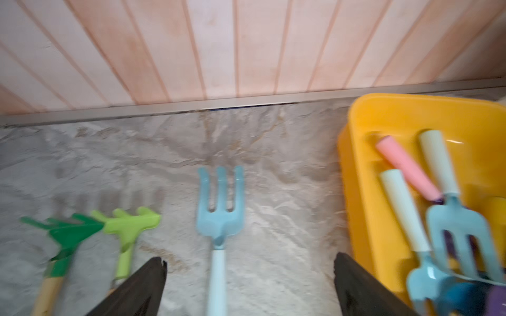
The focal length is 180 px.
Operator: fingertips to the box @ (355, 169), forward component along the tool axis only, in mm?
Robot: 118 millimeters
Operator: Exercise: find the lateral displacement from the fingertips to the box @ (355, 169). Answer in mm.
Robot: 125 millimeters right
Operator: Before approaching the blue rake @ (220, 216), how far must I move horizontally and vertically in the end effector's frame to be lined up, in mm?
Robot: 38 millimeters left, 84 millimeters down
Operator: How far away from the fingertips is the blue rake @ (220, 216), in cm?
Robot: 15.3 centimeters
